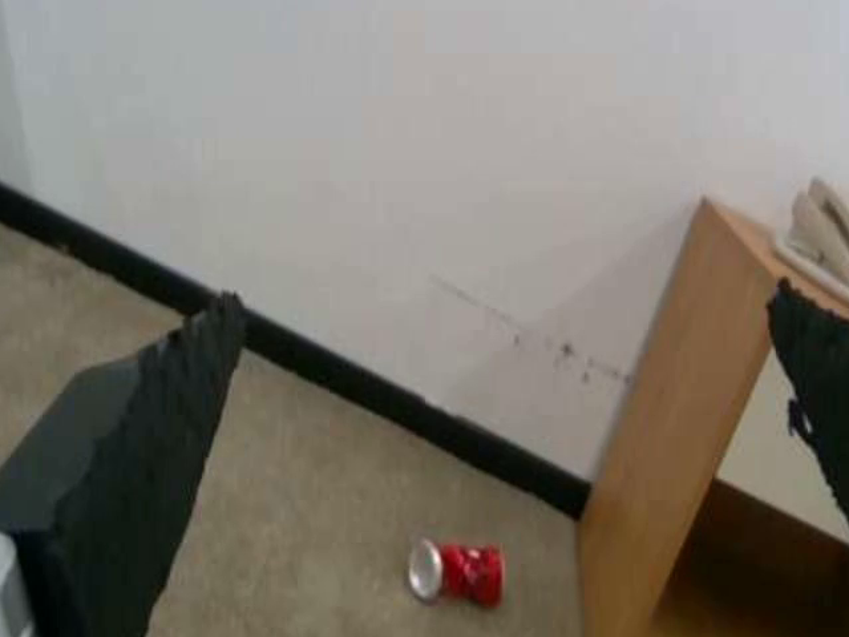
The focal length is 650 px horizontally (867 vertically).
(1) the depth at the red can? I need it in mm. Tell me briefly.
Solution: Roughly 797mm from the viewpoint.
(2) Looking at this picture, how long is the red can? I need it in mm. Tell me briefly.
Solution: Best guess, 121mm.
